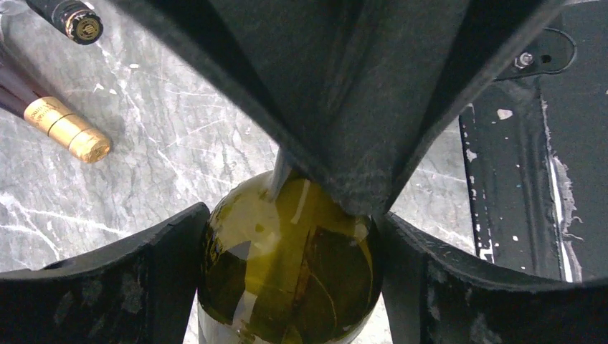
The separation between the fingertips and the bottle at <290, 284> measures 61 millimeters.
